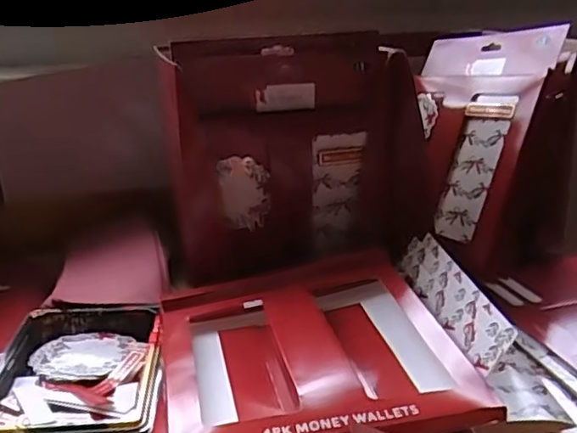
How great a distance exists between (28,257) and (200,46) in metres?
0.372

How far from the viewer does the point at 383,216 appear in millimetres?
594

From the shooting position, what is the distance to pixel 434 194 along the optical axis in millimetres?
609

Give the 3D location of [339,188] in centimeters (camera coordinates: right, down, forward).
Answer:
(4.9, -2.7, 58.7)

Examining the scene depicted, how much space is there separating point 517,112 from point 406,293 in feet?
0.705

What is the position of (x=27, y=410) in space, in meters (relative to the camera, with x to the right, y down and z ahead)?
(-0.171, 0.127, 0.400)

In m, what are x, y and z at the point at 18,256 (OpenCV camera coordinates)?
(-0.330, 0.049, 0.746)

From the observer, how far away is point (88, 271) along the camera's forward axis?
600mm

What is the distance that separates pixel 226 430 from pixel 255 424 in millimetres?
17

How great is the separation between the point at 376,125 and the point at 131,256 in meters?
0.281

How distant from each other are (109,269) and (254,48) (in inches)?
10.12

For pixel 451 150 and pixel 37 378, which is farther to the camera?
pixel 451 150

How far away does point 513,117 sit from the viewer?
0.567 m

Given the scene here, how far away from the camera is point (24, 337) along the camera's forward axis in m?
0.487

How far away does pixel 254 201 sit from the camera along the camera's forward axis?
569 millimetres

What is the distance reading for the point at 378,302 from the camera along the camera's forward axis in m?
0.475

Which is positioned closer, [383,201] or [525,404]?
[525,404]

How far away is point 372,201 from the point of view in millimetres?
591

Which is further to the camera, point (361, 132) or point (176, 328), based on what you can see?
point (361, 132)

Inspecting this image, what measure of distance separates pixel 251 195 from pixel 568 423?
314mm

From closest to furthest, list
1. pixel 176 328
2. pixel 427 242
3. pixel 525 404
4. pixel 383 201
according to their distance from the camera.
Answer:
1. pixel 525 404
2. pixel 176 328
3. pixel 427 242
4. pixel 383 201

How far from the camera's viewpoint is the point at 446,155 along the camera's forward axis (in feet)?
2.051

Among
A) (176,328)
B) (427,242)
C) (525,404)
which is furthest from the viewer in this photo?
(427,242)
